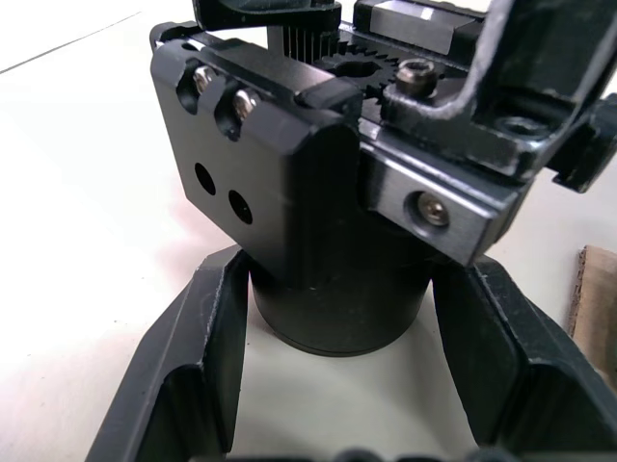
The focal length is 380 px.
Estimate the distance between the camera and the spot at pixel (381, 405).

0.086 m

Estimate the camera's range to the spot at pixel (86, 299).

0.103 m

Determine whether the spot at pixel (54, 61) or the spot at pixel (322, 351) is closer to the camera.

the spot at pixel (322, 351)

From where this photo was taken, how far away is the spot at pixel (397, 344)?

0.096 m

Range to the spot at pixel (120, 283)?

0.107 m

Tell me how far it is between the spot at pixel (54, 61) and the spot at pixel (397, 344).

0.237 m

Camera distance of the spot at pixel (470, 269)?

0.072 m

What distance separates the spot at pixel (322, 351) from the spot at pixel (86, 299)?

0.066 m

